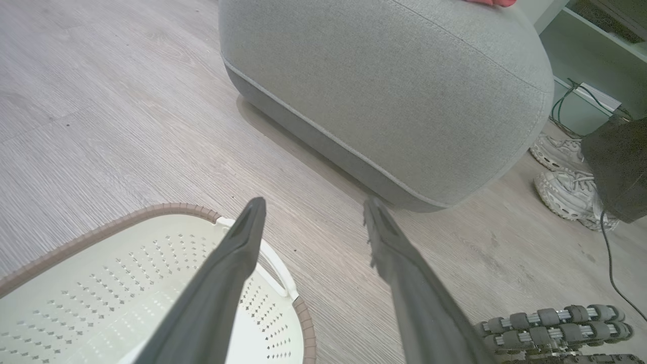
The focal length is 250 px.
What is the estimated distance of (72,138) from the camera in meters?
0.436

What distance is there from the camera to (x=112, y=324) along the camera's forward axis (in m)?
0.289

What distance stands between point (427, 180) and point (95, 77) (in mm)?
739

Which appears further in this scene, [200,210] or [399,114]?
[399,114]

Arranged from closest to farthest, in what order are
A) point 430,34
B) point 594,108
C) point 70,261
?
1. point 70,261
2. point 430,34
3. point 594,108

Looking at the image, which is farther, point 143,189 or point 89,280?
point 143,189

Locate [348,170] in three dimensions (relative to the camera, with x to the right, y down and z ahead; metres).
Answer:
(0.058, -0.010, 0.527)

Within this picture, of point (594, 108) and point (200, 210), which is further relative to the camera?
point (594, 108)

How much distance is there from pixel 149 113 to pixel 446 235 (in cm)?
72.1

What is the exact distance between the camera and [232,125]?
578 millimetres

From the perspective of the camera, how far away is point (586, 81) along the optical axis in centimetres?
122.6

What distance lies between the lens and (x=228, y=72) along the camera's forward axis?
1.743 feet

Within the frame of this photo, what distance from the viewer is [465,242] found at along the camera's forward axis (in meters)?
0.579

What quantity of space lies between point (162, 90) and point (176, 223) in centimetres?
44.7

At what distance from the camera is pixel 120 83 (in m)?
0.552

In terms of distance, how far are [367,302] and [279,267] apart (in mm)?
254

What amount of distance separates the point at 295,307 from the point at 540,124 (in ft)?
1.278

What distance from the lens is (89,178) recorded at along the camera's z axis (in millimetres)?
404

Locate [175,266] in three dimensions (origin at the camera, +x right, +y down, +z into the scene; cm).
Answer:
(-19.3, 12.2, 32.4)

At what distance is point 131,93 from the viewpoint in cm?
54.5

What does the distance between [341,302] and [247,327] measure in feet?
0.506

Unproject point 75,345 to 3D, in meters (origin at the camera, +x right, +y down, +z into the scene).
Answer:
(-0.279, 0.195, 0.262)

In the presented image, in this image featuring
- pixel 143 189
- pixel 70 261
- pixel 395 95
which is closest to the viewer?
pixel 70 261
